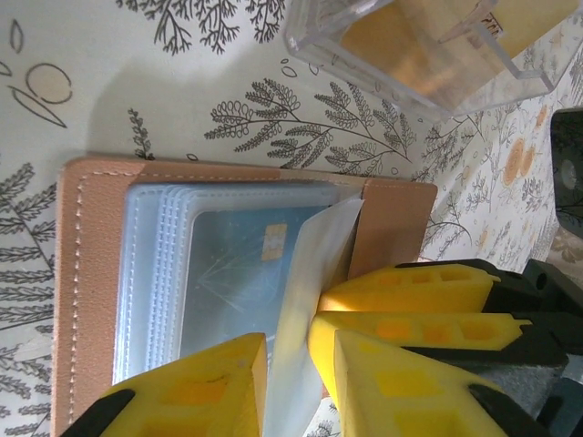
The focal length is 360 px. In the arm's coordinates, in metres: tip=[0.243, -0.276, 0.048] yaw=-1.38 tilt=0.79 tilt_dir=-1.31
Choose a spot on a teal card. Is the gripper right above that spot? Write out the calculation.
Teal card: pixel (238, 273)
Going straight down, the gripper lands at: (254, 315)
Gap right in the picture ≈ -0.005 m
Gap up in the picture ≈ 0.017 m
Picture right, in the arm's axes = (cos(yaw), sin(yaw)) = (cos(-1.38), sin(-1.38)) = (0.190, -0.982)
Picture up, in the arm's axes = (-sin(yaw), cos(yaw)) = (0.982, 0.190)
Move = gap right · picture right + gap up · picture up = -0.005 · (0.190, -0.982) + 0.017 · (0.982, 0.190) = (0.016, 0.008) m
Target = tip + move = (0.243, -0.276) + (0.016, 0.008) = (0.259, -0.268) m
Length of the move = √(0.016² + 0.008²) = 0.018 m
Lined up (within 0.02 m)? 0.018 < 0.02, so yes
